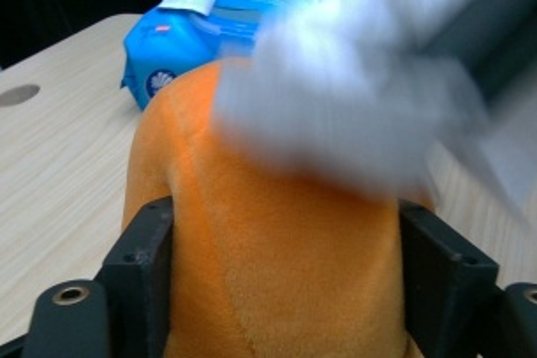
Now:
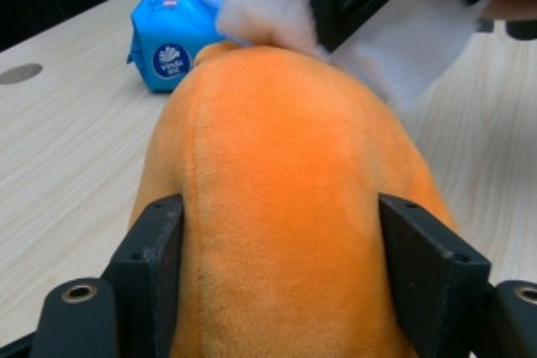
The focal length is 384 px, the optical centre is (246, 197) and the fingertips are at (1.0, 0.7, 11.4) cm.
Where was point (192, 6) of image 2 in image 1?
[184, 31]
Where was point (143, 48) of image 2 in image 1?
[136, 73]
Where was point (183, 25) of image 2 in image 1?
[176, 51]
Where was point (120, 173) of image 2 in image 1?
[111, 203]
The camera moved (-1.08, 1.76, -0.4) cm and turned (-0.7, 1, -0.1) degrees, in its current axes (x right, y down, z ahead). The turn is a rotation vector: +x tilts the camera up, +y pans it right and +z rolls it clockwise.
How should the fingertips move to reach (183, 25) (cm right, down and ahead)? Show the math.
In image 1: (176, 51)
Lens distortion: small
Without the rotation = (176, 51) rotated by (0.7, -1, 0.1) degrees = (169, 45)
Shift in y = 45 − 25 = 20 px
Pixels from centre = 45 − 197 = -152 px
Depth = (focal length × move down − pixels from centre × move ahead) ÷ shift = (384 × 1.76 − (-152) × (-0.4)) ÷ 20 = (675.84 − 60.8) ÷ 20 = 615.04 ÷ 20 = 30.8 cm
Right of the camera = (x − centre x) × depth ÷ focal length = (183 − 246) × 30.8 ÷ 384 = -5.1 cm
Down from the camera = (y − centre y) × depth ÷ focal length = (25 − 197) × 30.8 ÷ 384 = -13.8 cm
From the fingertips = (right, down, depth) − fingertips = (-5.1, -13.8, 30.8) − (1.0, 0.7, 11.4) = (-6.1, -14.5, 19.4) cm
Would the fingertips close on that exact spot? no
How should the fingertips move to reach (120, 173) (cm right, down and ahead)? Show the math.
In image 1: (111, 203)
Lens distortion: small
Without the rotation = (111, 203) rotated by (0.7, -1, 0.1) degrees = (103, 198)
Shift in y = 198 − 173 = 25 px
Pixels from centre = 198 − 197 = 1 px
Depth = (focal length × move down − pixels from centre × move ahead) ÷ shift = (384 × 1.76 − 1 × (-0.4)) ÷ 25 = (675.84 − (-0.4)) ÷ 25 = 676.24 ÷ 25 = 27.0 cm
Right of the camera = (x − centre x) × depth ÷ focal length = (120 − 246) × 27.0 ÷ 384 = -8.9 cm
Down from the camera = (y − centre y) × depth ÷ focal length = (173 − 197) × 27.0 ÷ 384 = -1.7 cm
From the fingertips = (right, down, depth) − fingertips = (-8.9, -1.7, 27.0) − (1.0, 0.7, 11.4) = (-9.9, -2.4, 15.6) cm
Would the fingertips close on that exact spot? no
